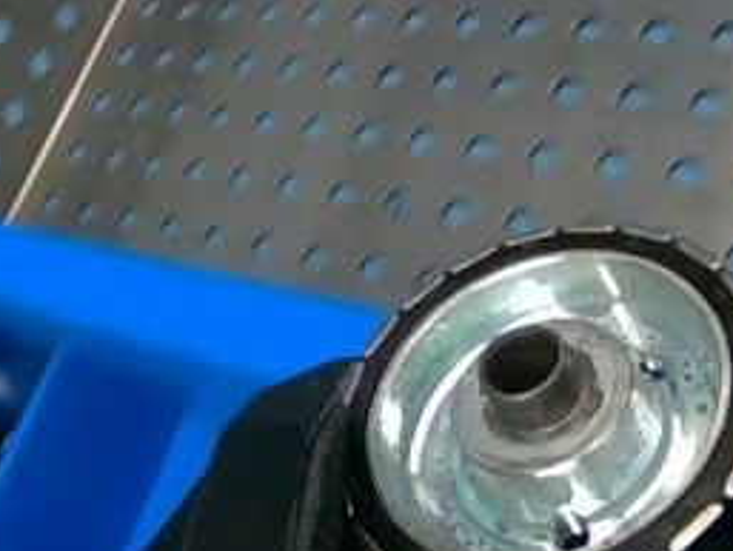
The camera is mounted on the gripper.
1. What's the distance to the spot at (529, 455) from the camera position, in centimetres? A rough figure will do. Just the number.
9
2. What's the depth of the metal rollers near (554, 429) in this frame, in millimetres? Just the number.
86
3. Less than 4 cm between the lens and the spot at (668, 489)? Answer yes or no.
No
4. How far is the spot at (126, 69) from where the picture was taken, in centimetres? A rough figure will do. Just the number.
36
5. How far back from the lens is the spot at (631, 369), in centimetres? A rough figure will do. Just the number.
9
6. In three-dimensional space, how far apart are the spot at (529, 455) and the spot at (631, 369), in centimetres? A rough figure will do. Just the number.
1
